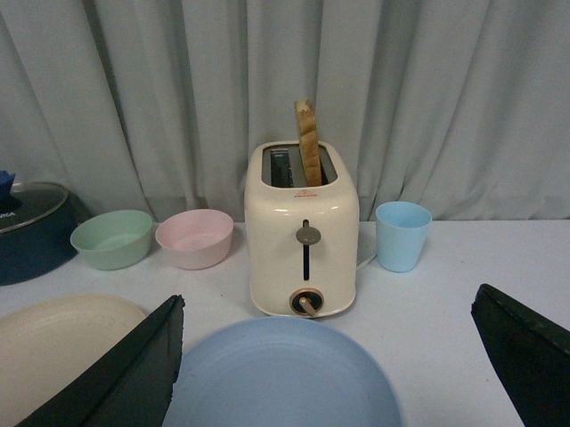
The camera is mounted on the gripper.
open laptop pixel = open laptop not visible
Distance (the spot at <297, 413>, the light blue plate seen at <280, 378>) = 0.039m
